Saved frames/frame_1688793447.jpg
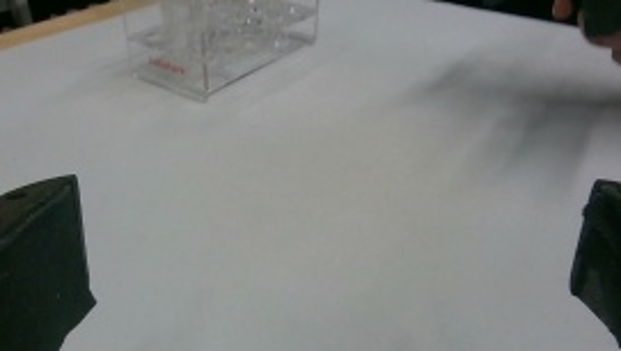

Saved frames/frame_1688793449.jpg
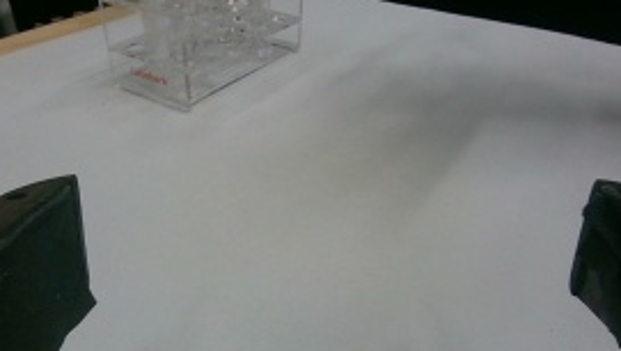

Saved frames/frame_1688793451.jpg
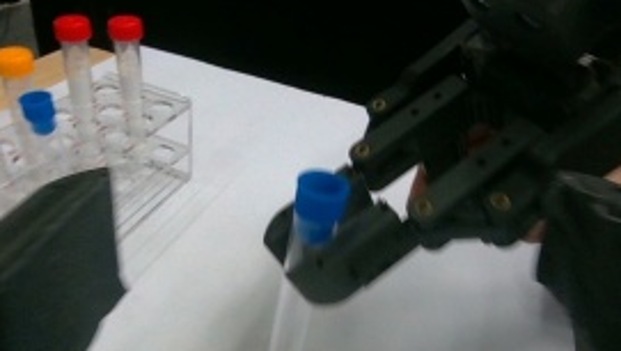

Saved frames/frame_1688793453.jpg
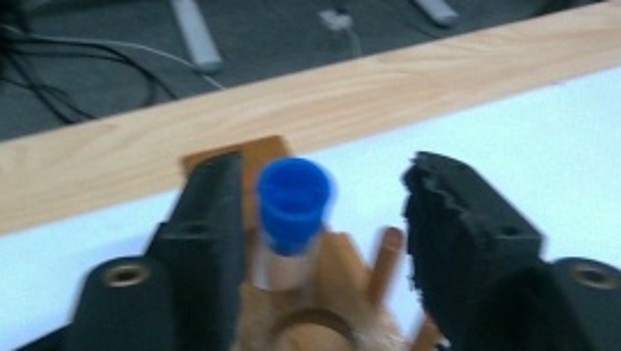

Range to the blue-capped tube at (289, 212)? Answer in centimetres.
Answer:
Depth: 9.2 cm.
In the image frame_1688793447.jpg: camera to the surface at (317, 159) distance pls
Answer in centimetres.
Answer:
The camera is 30.9 cm from the surface at (317, 159).
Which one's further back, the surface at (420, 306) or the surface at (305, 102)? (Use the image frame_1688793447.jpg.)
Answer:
It would be the surface at (305, 102).
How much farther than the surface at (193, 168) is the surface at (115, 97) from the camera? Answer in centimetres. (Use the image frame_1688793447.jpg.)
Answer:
Around 6.7 cm, I think.
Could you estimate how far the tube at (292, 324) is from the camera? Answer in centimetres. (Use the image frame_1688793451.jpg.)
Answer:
Roughly 19.2 cm.
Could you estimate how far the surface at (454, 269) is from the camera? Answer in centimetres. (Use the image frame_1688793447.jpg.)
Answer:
I'd estimate 23.7 cm.
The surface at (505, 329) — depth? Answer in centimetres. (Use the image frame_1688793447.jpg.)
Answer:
21.0 cm, roughly.
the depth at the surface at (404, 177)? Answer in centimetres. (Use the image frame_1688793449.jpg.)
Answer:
30.4 cm.
